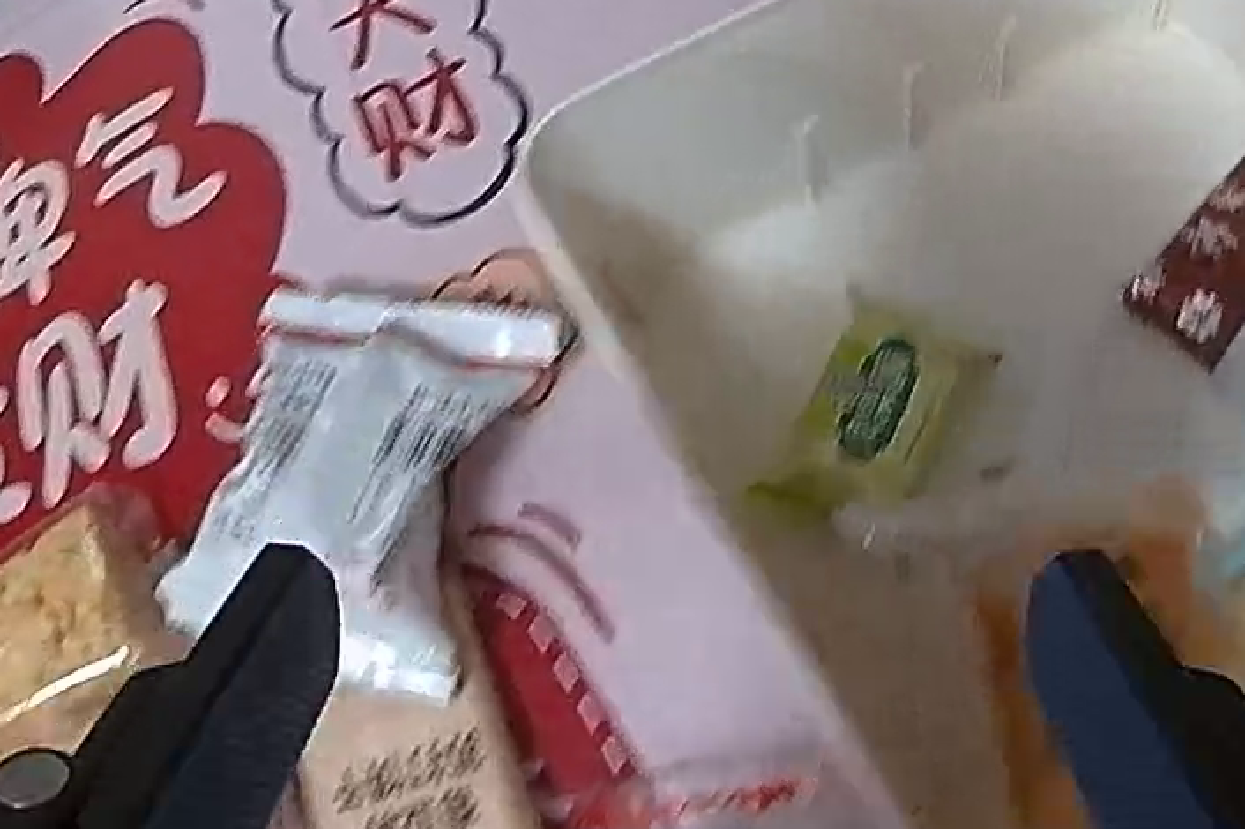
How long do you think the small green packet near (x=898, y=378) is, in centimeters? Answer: 6.0 centimeters
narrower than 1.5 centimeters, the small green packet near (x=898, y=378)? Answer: nope
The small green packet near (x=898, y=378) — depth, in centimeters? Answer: 29.3 centimeters
